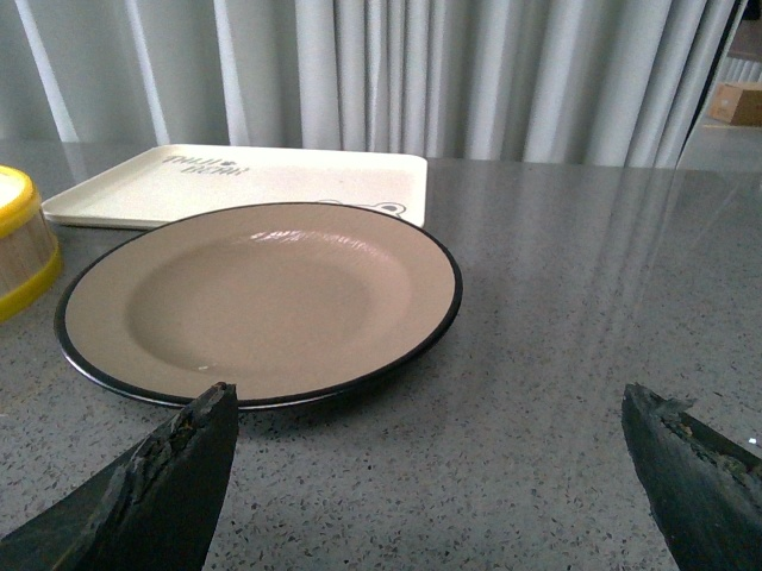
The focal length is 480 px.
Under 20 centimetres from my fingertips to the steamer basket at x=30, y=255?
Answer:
No.
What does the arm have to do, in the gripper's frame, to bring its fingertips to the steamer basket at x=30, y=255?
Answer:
26.1 centimetres left, 7.7 centimetres down, 22.8 centimetres forward.
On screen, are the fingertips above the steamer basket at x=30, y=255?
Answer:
No.
